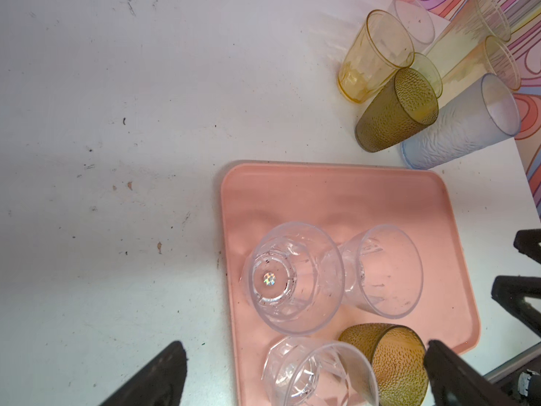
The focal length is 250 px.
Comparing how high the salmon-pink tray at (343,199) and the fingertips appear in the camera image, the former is higher.
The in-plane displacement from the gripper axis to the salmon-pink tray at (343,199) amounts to 2.1 inches to the right and 1.9 inches down.
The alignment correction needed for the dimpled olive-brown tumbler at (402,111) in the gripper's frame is 4.7 inches to the right and 2.3 inches up.
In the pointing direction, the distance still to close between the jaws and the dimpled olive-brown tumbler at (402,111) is 10.3 inches.
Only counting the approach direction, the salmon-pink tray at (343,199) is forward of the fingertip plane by 10.0 inches.
